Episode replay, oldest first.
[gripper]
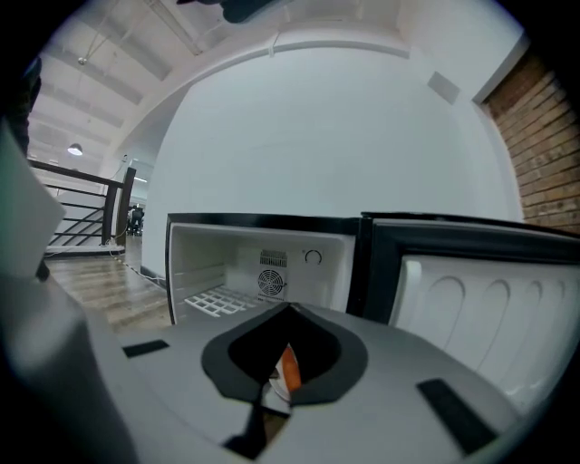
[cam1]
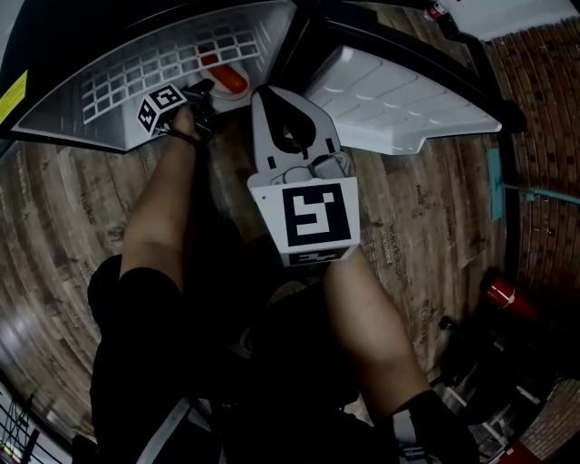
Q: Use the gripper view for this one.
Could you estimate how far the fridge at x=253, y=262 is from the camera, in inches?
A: roughly 17.0 inches
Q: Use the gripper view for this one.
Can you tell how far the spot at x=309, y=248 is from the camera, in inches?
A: roughly 15.2 inches
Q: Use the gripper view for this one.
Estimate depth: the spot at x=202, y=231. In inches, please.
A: roughly 9.8 inches
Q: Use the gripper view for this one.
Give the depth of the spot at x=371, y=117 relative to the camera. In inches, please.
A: roughly 19.4 inches
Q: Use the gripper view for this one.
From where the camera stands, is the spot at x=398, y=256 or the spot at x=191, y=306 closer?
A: the spot at x=398, y=256
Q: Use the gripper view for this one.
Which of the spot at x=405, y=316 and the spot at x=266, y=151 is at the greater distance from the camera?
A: the spot at x=266, y=151
